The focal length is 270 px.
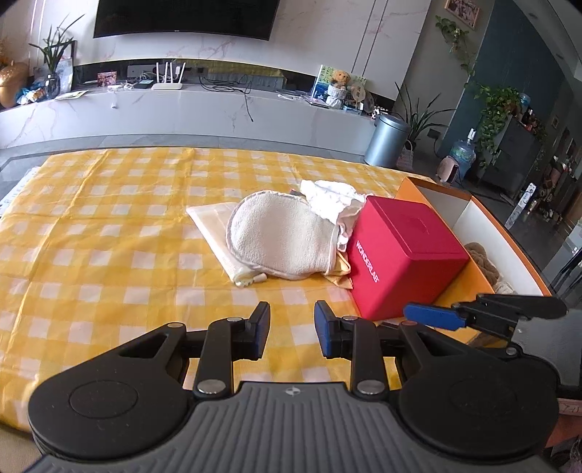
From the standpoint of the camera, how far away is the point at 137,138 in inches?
56.81

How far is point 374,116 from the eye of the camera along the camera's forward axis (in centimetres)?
188.3

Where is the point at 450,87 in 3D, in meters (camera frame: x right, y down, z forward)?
(1.495, -1.478, 1.959)

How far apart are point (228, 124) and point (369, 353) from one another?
1.790 m

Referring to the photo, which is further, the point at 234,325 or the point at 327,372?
the point at 327,372

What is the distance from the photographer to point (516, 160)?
7.812ft

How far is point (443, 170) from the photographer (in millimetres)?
2173

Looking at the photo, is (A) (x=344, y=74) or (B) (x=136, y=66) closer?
(B) (x=136, y=66)

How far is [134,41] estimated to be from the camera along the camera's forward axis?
1208 millimetres

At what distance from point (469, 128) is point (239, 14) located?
98.04 inches

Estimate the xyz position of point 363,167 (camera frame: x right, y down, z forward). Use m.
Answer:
(0.199, -0.212, 0.728)

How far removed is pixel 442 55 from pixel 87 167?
265.7 centimetres

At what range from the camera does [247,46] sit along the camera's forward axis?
147.6 cm

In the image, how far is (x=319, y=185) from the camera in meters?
0.439

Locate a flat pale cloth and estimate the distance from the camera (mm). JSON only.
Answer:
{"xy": [211, 222], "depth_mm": 375}

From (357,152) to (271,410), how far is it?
2143mm

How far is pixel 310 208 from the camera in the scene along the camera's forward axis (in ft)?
1.308

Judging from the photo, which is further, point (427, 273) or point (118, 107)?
point (118, 107)
